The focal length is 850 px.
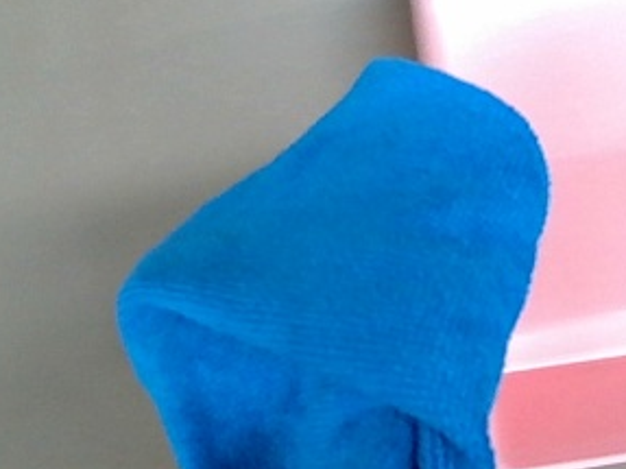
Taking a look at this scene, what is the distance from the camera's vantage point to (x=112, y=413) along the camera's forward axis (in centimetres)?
47.9

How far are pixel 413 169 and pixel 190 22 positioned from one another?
32.0 cm

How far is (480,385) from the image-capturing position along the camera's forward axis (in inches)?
4.74

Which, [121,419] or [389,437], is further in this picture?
[121,419]

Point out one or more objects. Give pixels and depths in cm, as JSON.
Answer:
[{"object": "fabric", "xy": [341, 332], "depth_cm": 12.1}]

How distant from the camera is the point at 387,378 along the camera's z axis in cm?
11.8

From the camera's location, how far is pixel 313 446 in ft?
0.413

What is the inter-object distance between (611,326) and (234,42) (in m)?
0.255

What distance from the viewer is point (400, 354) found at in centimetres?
11.9

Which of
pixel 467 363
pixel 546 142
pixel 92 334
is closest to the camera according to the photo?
pixel 467 363

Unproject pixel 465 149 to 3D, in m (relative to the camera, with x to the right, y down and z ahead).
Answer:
(0.025, -0.014, 0.138)

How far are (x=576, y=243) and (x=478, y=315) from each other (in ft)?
1.143

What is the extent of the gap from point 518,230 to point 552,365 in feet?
1.176

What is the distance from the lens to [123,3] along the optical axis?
1.415 ft

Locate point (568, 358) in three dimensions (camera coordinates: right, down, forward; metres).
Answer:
(0.144, 0.070, 0.465)

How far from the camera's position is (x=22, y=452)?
19.12 inches

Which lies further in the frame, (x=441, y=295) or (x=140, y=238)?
(x=140, y=238)

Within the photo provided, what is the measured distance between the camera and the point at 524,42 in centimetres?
42.9
